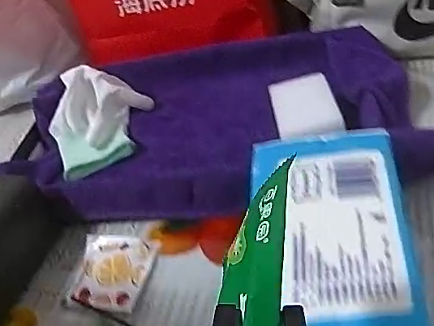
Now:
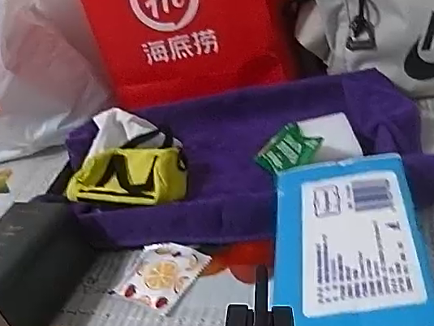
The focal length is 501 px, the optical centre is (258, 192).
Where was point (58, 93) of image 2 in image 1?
[26, 49]
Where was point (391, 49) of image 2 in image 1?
[380, 7]
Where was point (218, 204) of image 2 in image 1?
[189, 178]
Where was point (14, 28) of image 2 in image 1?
out of view
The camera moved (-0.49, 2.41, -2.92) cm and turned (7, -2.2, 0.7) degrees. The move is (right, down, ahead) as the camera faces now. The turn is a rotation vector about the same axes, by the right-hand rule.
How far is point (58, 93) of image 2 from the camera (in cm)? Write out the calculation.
Same point in image 1: (26, 49)
Lens distortion: too large to triangulate
Depth by eye ≈ 59.4 cm
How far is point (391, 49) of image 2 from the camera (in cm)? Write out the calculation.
Same point in image 1: (380, 7)
Lens distortion: too large to triangulate
Depth by eye ≈ 50.5 cm
